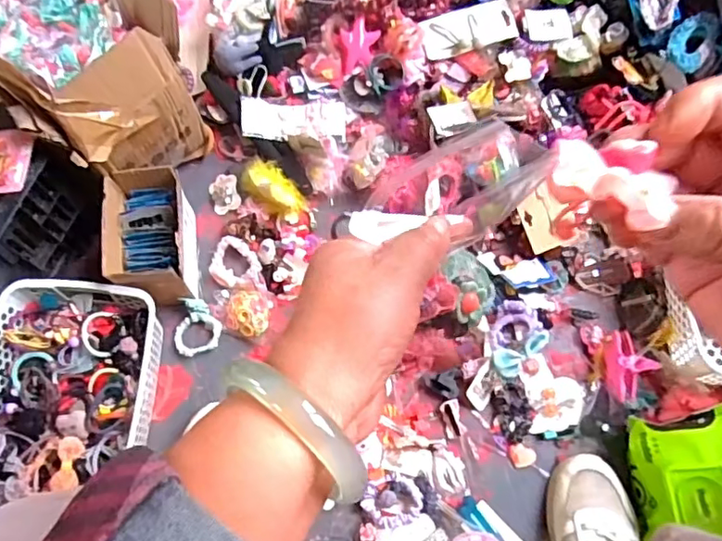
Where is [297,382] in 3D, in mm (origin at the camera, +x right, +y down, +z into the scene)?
(-25, 43, 224)

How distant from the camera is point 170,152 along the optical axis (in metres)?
0.782

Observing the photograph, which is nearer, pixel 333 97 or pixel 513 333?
pixel 513 333

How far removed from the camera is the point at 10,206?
0.627 meters

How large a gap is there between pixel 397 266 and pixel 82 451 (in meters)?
0.529

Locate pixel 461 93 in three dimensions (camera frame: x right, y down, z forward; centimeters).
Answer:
(13.8, -24.8, 82.9)

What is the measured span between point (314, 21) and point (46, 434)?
680 millimetres

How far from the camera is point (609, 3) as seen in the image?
0.908 meters

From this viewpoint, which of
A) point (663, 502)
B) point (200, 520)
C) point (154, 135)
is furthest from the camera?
point (154, 135)

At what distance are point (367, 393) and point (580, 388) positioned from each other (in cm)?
59.0

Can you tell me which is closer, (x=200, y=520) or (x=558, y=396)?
(x=200, y=520)

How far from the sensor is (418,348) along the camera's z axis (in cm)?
27.4

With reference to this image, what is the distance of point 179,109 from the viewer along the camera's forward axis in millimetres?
722

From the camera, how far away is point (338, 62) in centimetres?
85.6

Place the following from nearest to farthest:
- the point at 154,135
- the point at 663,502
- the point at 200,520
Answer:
the point at 200,520 → the point at 663,502 → the point at 154,135

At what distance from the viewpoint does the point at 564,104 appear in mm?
901

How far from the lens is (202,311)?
76.2cm

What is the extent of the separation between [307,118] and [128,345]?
411mm

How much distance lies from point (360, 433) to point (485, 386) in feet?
1.708

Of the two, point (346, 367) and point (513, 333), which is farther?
point (513, 333)

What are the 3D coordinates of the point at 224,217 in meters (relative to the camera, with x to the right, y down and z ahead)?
(-0.196, -0.077, 0.828)

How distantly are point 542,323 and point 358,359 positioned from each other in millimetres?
581

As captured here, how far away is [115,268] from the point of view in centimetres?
67.6
